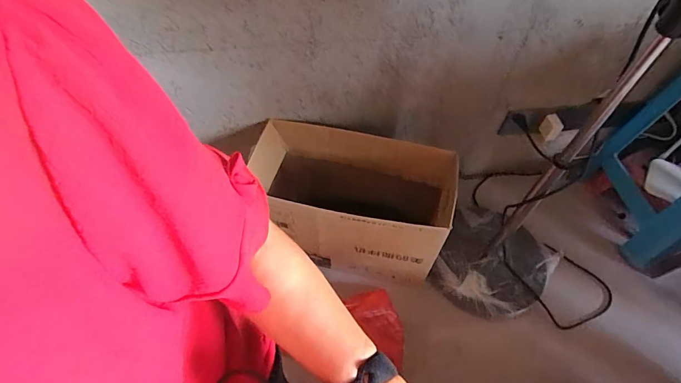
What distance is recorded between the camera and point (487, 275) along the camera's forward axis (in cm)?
93.4

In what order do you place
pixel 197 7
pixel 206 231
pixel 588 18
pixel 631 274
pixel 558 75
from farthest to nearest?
pixel 631 274, pixel 558 75, pixel 588 18, pixel 197 7, pixel 206 231

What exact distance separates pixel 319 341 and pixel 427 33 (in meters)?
0.62

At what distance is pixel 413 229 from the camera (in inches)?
28.68

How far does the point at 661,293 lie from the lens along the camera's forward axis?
0.99m

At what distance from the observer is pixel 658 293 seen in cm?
99.4

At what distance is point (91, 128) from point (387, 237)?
0.67m

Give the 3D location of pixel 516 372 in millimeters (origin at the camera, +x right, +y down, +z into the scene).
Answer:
(415, 427, 885)

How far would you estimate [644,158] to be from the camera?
105.9cm

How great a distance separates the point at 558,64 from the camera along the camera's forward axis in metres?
0.82

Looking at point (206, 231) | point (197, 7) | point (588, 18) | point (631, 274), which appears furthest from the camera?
point (631, 274)

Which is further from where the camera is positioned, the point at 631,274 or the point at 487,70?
the point at 631,274

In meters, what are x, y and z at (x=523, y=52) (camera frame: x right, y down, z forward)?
(0.390, -0.297, 0.800)

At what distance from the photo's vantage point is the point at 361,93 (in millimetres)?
820

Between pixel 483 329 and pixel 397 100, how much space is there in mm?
598

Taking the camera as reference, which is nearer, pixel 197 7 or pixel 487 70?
pixel 197 7

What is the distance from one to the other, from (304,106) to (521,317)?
72.7cm

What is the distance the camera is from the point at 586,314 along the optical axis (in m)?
0.92

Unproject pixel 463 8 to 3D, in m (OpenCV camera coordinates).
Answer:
(0.225, -0.335, 0.686)

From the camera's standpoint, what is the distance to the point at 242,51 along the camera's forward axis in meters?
0.70

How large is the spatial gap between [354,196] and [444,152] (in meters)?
0.32

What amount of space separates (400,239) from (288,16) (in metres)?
0.47

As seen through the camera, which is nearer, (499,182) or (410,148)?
(410,148)
